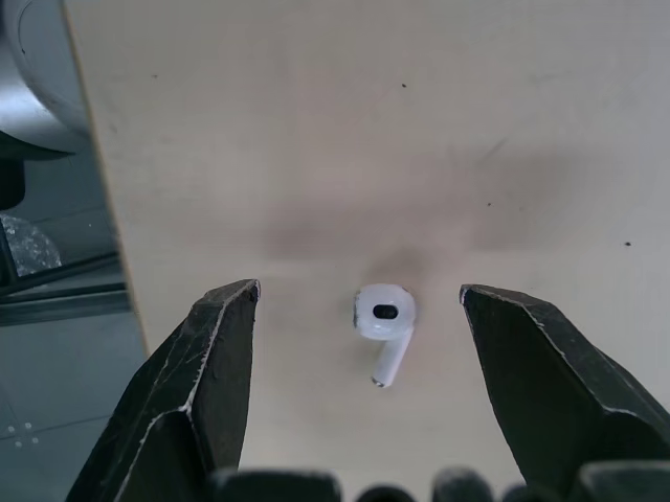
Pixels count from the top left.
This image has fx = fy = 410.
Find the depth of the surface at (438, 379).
About 11.0 centimeters
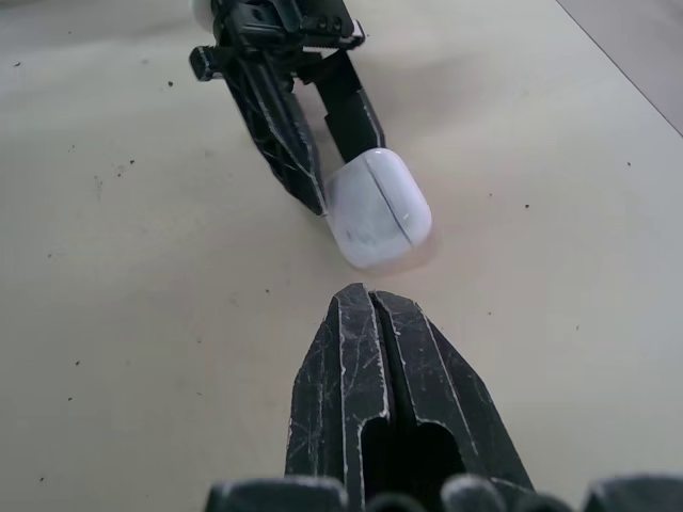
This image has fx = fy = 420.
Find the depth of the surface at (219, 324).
About 17.8 centimeters
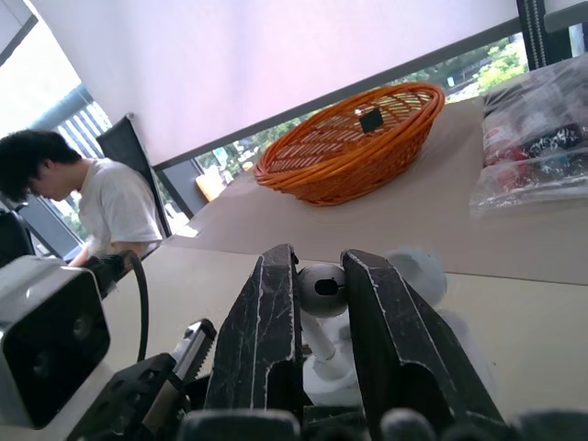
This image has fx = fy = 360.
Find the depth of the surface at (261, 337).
About 6.1 centimeters
